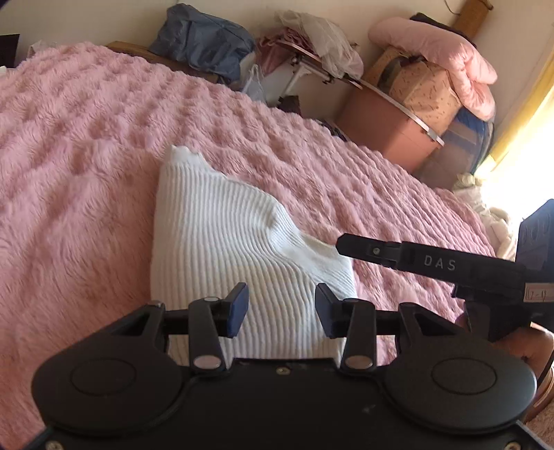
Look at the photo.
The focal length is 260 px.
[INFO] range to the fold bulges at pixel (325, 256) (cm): 30
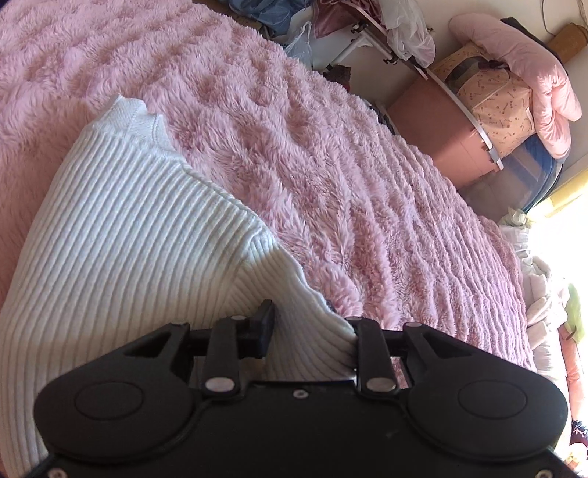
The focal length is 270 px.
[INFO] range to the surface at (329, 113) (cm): 47
